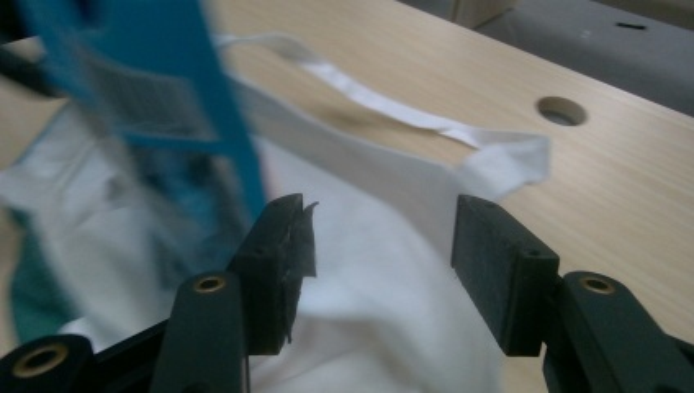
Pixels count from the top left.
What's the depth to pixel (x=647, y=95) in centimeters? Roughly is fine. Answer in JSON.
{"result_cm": 151}

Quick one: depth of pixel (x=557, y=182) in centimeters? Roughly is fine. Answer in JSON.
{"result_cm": 30}

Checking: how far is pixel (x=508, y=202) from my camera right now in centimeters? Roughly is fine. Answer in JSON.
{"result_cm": 28}

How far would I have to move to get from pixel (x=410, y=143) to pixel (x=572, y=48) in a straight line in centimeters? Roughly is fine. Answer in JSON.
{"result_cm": 191}

